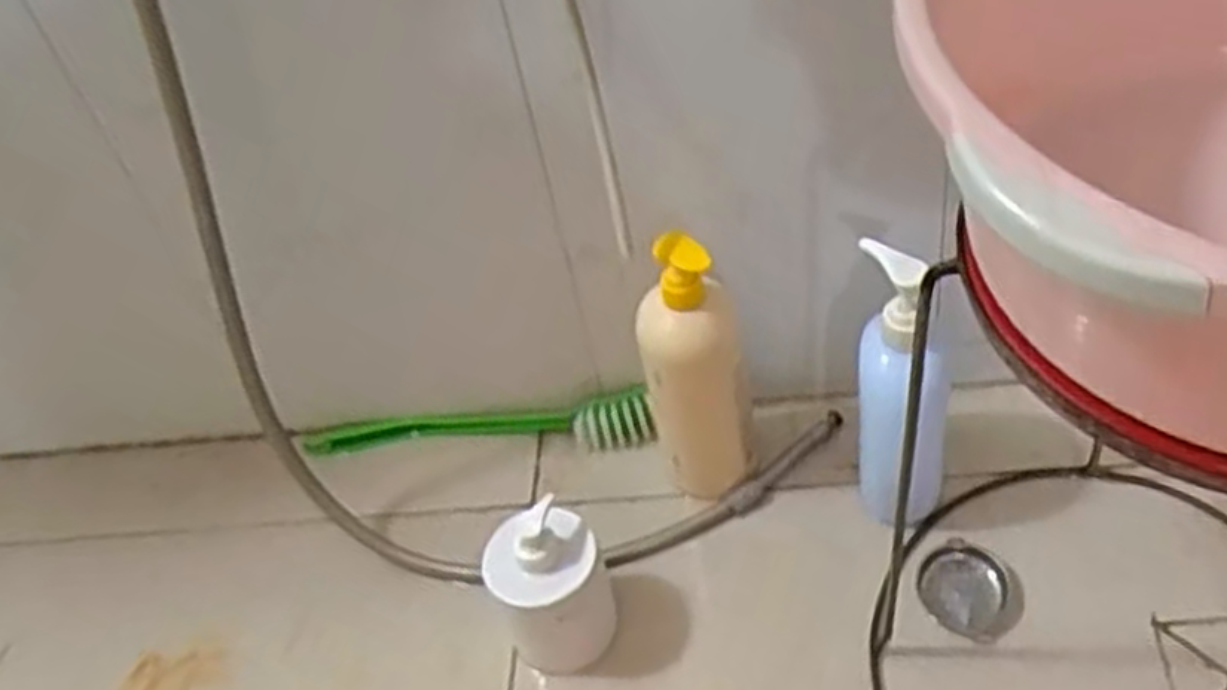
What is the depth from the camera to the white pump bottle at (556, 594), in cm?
85.5
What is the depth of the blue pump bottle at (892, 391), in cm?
88.4
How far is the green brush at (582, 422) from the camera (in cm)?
104.6
